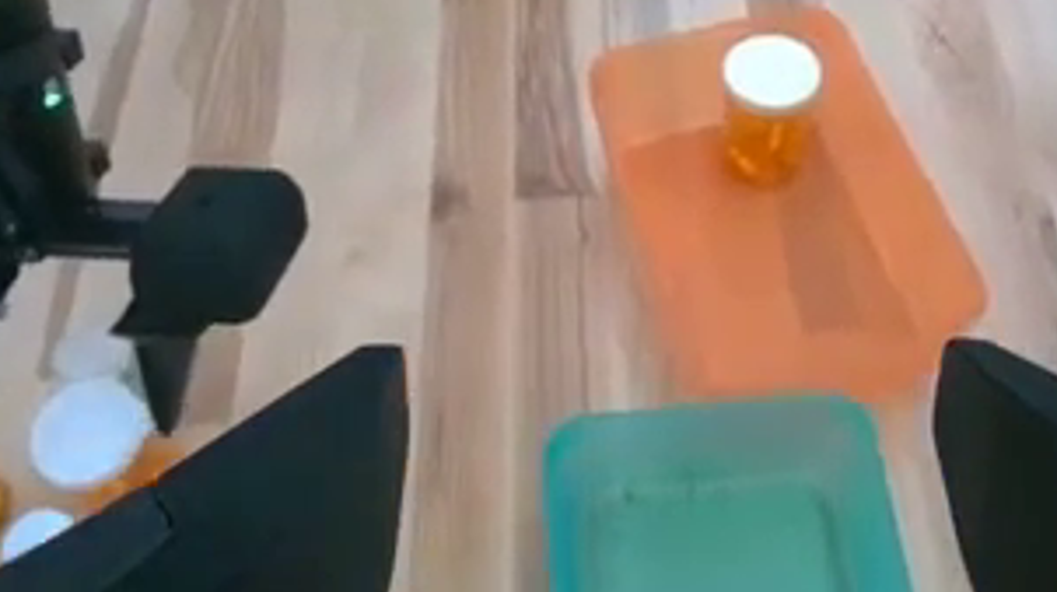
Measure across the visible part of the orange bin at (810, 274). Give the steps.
Actual size ≈ 14.6 cm
Edge pixels: (637, 262), (926, 177)
Size in pixels = √((926 - 637)² + (262 - 177)²) = 301 px
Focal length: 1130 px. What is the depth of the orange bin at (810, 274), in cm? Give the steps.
Distance from the camera = focal length · actual size / size in pixels = 1130 · 14.6 / 301 = 54.8 cm
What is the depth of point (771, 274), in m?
0.55
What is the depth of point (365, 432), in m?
0.09
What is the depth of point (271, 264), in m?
0.36
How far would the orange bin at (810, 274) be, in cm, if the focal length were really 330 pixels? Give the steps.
Distance from the camera = focal length · actual size / size in pixels = 330 · 14.6 / 301 = 16.0 cm
